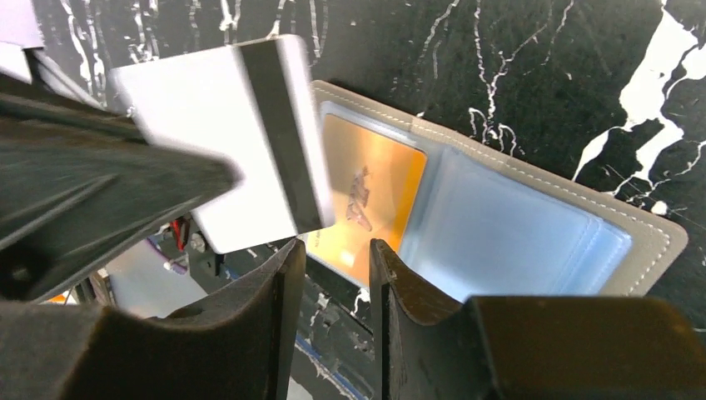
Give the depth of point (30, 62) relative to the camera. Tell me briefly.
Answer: Maybe 19.1 inches.
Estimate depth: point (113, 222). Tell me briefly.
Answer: 4.8 inches.
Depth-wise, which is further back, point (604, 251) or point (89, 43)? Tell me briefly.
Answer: point (89, 43)
